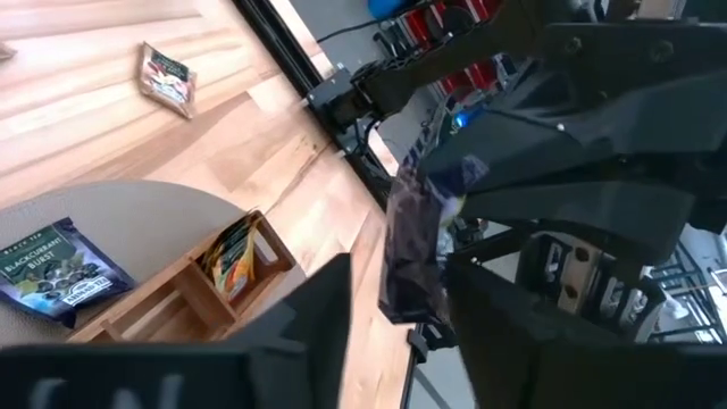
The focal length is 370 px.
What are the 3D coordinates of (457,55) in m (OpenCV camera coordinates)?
(0.120, -0.203, 0.486)

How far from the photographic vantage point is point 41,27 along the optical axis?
1.068ft

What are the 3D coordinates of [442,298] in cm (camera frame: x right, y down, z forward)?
(2.1, 2.5, 10.3)

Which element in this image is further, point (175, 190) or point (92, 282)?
point (175, 190)

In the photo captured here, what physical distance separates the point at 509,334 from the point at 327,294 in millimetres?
36

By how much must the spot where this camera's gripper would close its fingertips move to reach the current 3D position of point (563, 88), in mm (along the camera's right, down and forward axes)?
(54, -58, 9)

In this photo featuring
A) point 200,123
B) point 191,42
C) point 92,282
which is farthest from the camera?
point 191,42

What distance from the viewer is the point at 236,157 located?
17.99 inches

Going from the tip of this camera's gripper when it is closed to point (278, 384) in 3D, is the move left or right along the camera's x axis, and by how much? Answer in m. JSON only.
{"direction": "left", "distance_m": 0.021}

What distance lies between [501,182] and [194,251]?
276mm

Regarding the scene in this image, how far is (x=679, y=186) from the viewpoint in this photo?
0.12 m

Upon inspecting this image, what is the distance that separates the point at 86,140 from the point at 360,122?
44.3cm

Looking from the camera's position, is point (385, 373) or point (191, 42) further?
point (385, 373)

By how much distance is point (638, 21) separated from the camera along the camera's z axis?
0.11m

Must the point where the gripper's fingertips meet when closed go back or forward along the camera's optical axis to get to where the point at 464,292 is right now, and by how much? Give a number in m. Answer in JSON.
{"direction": "back", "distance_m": 0.022}

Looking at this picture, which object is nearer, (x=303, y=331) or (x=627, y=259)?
(x=303, y=331)

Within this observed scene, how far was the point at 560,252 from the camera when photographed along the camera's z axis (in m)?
0.17

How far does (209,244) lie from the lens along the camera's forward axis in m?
0.31

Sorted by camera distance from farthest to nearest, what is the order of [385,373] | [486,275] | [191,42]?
[385,373], [191,42], [486,275]

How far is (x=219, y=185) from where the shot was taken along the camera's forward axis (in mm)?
419

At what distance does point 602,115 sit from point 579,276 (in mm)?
83

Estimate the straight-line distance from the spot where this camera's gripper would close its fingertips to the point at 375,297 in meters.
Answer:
0.49

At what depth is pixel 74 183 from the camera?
29.9 centimetres

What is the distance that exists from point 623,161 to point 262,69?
0.55 meters

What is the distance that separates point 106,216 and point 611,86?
358mm

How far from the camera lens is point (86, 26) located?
14.22 inches

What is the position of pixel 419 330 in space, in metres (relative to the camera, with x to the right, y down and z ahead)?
(0.094, 0.214, 0.645)
